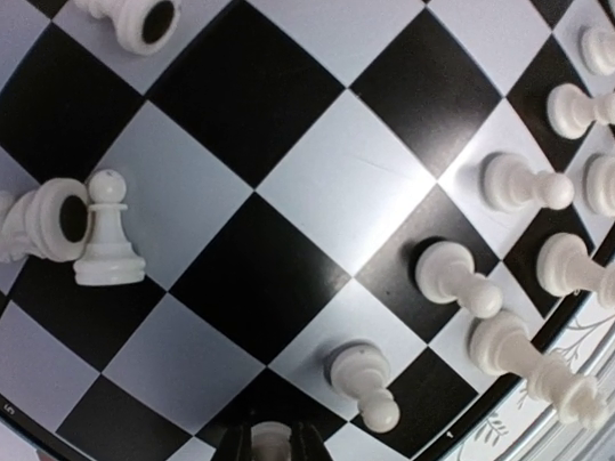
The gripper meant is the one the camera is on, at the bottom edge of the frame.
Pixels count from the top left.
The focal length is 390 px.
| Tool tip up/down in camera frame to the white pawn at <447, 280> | Up |
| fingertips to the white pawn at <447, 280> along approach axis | 1 cm |
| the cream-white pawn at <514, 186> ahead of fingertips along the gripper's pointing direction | 2 cm |
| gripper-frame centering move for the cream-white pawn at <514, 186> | 6 cm to the right, 6 cm up |
